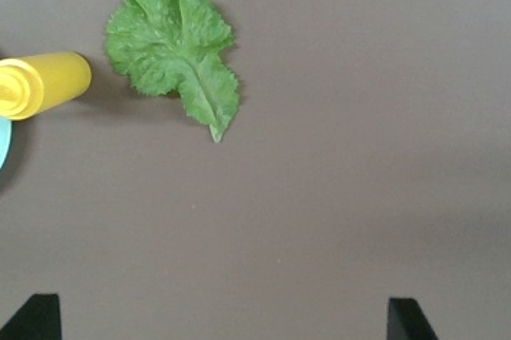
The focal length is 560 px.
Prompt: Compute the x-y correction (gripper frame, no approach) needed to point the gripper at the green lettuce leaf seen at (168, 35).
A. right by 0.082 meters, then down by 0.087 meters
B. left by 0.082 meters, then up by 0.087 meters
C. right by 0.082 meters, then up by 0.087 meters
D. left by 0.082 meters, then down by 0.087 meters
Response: B. left by 0.082 meters, then up by 0.087 meters

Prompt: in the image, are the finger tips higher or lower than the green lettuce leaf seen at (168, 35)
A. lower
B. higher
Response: A. lower

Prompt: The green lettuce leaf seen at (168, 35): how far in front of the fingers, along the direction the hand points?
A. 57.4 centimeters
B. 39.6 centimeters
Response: B. 39.6 centimeters

